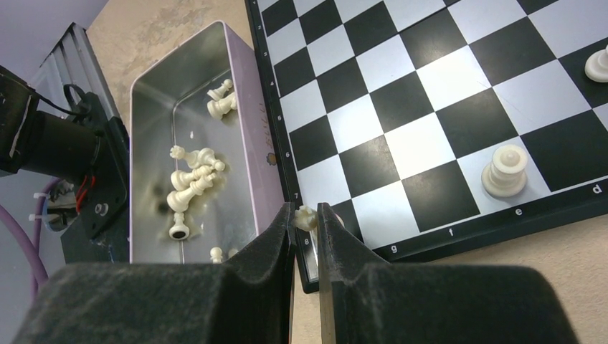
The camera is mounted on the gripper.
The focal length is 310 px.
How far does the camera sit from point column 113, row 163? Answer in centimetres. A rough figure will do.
33 centimetres
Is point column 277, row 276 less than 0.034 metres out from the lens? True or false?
false
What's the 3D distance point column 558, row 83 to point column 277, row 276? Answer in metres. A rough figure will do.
0.17 metres
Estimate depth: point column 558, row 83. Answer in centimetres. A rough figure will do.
16 centimetres
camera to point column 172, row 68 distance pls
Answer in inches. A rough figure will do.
11 inches
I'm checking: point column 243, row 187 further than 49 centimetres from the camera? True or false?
false
